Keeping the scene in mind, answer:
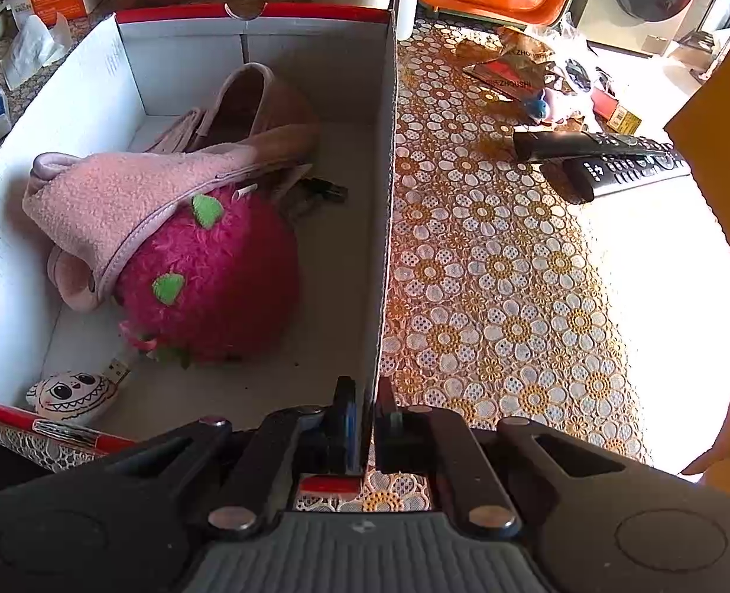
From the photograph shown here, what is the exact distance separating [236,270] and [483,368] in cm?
13.5

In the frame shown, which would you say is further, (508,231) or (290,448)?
(508,231)

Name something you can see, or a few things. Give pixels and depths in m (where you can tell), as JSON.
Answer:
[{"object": "red-and-white box", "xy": [388, 184]}, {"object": "pink plush ball", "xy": [213, 279], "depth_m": 0.198}, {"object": "pink slipper", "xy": [142, 196], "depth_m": 0.189}, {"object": "small skull toy", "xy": [71, 397]}]

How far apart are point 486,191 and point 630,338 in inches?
5.36

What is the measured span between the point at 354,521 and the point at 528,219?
0.844 feet

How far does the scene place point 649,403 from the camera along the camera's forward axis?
0.698ft

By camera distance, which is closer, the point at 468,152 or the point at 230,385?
the point at 230,385

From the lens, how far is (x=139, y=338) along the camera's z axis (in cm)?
19.7

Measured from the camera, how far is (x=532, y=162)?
0.300 metres

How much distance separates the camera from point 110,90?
0.769 feet

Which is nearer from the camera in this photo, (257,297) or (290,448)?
(290,448)

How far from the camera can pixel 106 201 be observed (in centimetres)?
18.4

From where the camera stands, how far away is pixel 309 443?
0.095 meters

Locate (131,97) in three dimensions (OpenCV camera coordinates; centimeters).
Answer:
(-16.7, -14.3, 25.9)

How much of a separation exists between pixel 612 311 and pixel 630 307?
0.055ft

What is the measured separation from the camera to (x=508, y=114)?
0.332 meters

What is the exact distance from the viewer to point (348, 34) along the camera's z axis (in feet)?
0.762

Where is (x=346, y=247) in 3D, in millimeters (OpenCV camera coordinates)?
(-11, -30, 263)
